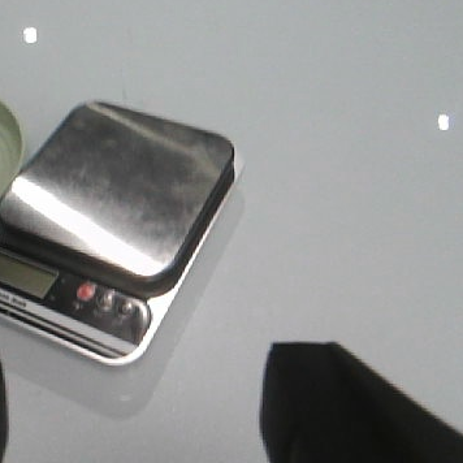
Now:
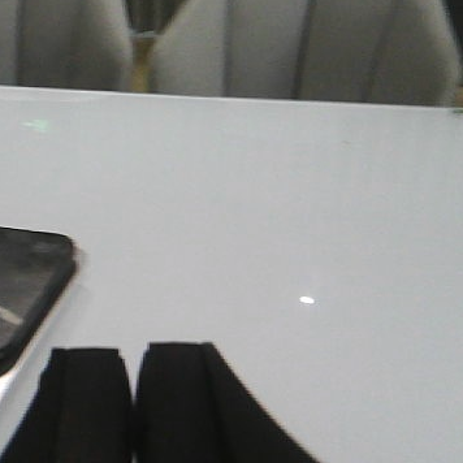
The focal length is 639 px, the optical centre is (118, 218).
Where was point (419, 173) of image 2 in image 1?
out of view
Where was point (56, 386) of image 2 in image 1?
on the gripper
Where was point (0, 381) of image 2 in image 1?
[160, 300]
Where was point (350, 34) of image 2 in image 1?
out of view
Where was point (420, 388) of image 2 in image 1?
out of view
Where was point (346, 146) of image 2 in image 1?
out of view
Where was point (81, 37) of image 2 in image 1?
out of view
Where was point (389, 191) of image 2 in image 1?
out of view
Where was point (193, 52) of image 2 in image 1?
out of view
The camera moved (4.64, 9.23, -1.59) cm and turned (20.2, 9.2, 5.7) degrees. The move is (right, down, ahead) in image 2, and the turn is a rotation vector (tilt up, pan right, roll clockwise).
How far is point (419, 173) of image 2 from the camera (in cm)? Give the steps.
Same point in image 1: out of view, so can't triangulate
Depth ≈ 65.4 cm
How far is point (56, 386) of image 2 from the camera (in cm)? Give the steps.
Same point in image 1: it moves with the camera, so can't triangulate
Depth ≈ 9.8 cm
